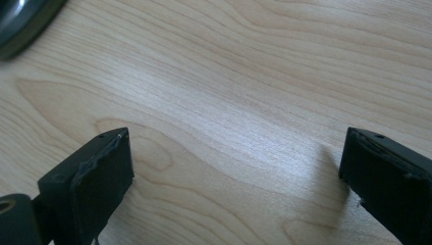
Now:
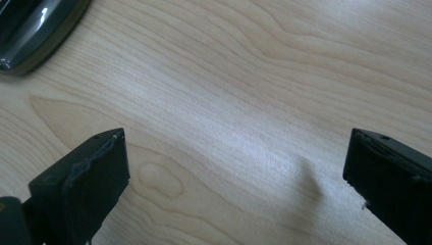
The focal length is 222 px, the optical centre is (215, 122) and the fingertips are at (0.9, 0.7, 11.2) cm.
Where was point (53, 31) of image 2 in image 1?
[35, 12]
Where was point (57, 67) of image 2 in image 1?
[43, 50]
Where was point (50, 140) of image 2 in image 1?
[36, 120]
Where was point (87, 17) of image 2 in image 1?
[72, 0]
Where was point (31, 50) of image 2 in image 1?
[13, 31]
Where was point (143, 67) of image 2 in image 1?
[129, 45]
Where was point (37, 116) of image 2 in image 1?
[22, 98]
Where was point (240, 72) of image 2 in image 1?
[229, 43]
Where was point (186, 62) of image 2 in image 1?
[173, 37]
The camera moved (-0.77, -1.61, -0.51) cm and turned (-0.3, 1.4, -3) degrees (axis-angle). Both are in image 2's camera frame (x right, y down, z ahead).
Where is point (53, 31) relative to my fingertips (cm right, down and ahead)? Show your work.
Same point in image 1: (35, 12)
Lens distortion: small
Corrected for the turn = (35, 12) rotated by (0.3, -1.4, 3) degrees = (32, -1)
Parallax in y = -1 - 31 = -32 px
Pixels from centre = -1 - 122 = -123 px
Depth = (focal length × move down - pixels from centre × move ahead) / parallax = (222 × (-1.61) - (-123) × (-0.51)) / (-32) = (-357.42 - 62.73) / (-32) = -420.15 / (-32) = 13.1 cm
Right of the camera = (x - centre x) × depth / focal length = (53 - 215) × 13.1 / 222 = -9.6 cm
Down from the camera = (y - centre y) × depth / focal length = (31 - 122) × 13.1 / 222 = -5.4 cm
Offset = (right, down, depth) - fingertips = (-9.6, -5.4, 13.1) - (0.9, 0.7, 11.2) = (-10.5, -6.1, 1.9) cm
Between the fingers? no
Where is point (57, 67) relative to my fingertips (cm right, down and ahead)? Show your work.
Same point in image 1: (43, 50)
Lens distortion: small
Corrected for the turn = (43, 50) rotated by (0.3, -1.4, 3) degrees = (38, 38)
Parallax in y = 38 - 67 = -29 px
Pixels from centre = 38 - 122 = -84 px
Depth = (focal length × move down - pixels from centre × move ahead) / parallax = (222 × (-1.61) - (-84) × (-0.51)) / (-29) = (-357.42 - 42.84) / (-29) = -400.26 / (-29) = 13.8 cm
Right of the camera = (x - centre x) × depth / focal length = (57 - 215) × 13.8 / 222 = -9.8 cm
Down from the camera = (y - centre y) × depth / focal length = (67 - 122) × 13.8 / 222 = -3.4 cm
Offset = (right, down, depth) - fingertips = (-9.8, -3.4, 13.8) - (0.9, 0.7, 11.2) = (-10.7, -4.1, 2.6) cm
Between the fingers? no
